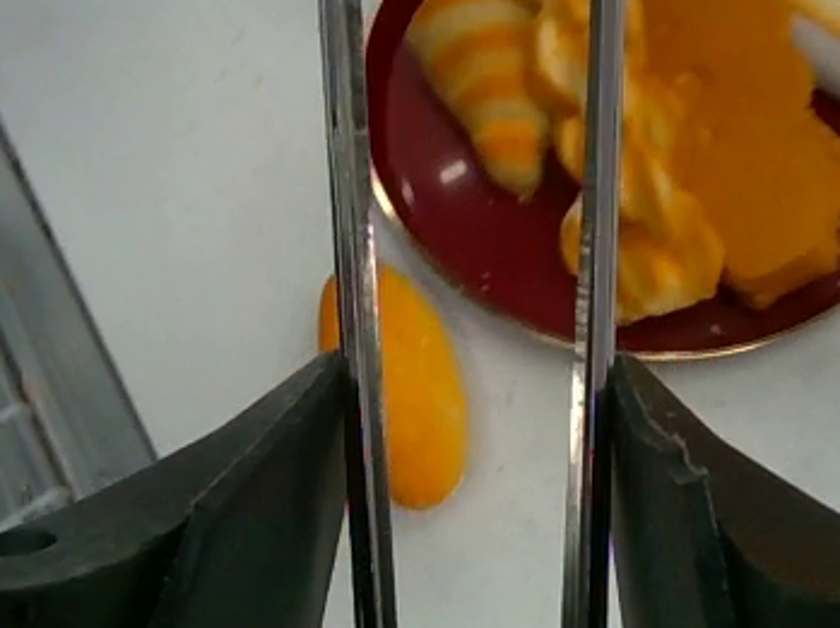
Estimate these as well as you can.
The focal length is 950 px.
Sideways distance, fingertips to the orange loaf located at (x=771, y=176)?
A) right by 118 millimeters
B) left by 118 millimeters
A) right by 118 millimeters
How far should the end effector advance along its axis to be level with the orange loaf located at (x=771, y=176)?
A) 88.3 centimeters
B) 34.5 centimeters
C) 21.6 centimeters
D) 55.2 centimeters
C) 21.6 centimeters
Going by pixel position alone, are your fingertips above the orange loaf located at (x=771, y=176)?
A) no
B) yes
A) no
